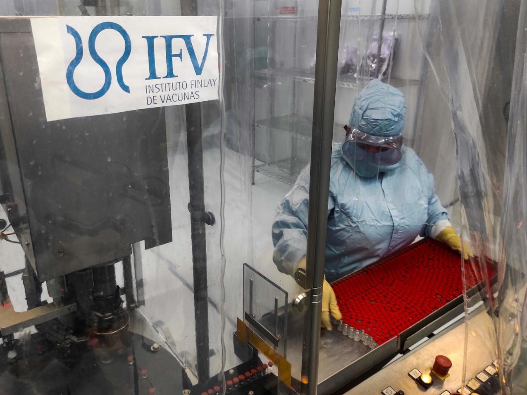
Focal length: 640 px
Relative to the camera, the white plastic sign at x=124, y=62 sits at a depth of 1.19 metres.
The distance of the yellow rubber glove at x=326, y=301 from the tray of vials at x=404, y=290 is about 0.29 metres.
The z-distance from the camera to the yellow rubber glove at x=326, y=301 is 1.82 metres.
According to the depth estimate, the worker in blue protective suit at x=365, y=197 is 2.23 metres from the camera.
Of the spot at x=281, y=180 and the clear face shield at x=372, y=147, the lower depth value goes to the spot at x=281, y=180.
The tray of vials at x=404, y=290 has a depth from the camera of 1.95 metres.
